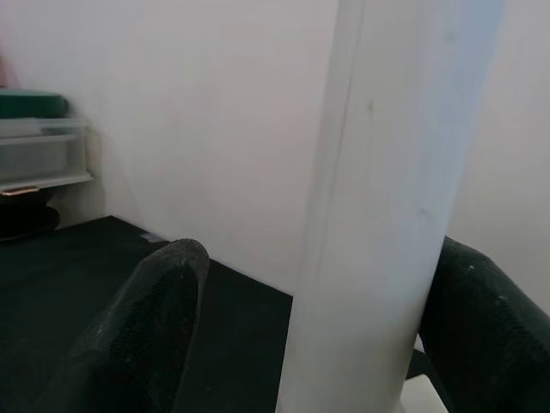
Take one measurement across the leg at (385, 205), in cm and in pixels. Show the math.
True size ~ 2.9 cm
Endpoints: (312, 194), (449, 215)
Size in pixels = sqrt((449 - 312)**2 + (215 - 194)**2) = 139 px
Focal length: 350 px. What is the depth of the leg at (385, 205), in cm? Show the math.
Distance from the camera = focal length * true size / size in pixels = 350 * 2.9 / 139 = 7.3 cm
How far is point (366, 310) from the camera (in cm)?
7.2
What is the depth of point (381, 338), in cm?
7.3
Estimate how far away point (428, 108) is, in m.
0.063
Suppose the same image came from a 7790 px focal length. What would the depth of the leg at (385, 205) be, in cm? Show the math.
Distance from the camera = focal length * true size / size in pixels = 7790 * 2.9 / 139 = 162.5 cm
